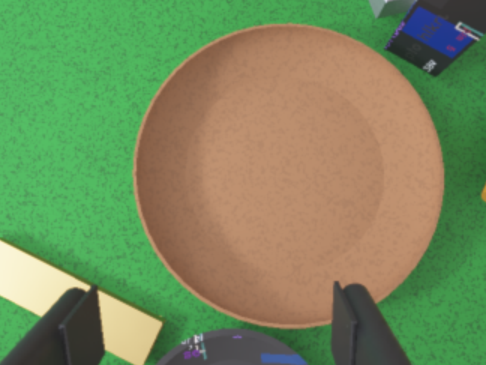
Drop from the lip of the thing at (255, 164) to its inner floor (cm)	2.5
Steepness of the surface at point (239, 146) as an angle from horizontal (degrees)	0
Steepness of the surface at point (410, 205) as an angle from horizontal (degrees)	30
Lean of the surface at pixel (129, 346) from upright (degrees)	90
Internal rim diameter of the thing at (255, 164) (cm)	22.3
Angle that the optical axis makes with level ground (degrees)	81
